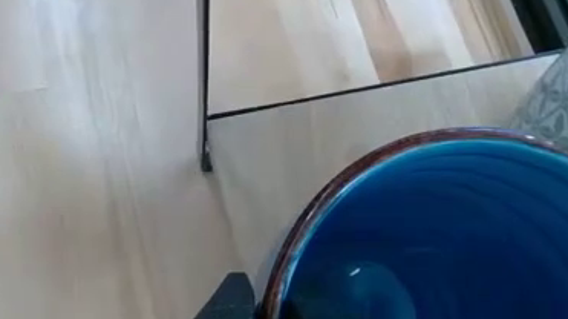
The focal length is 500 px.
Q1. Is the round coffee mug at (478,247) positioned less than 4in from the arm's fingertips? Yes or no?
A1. yes

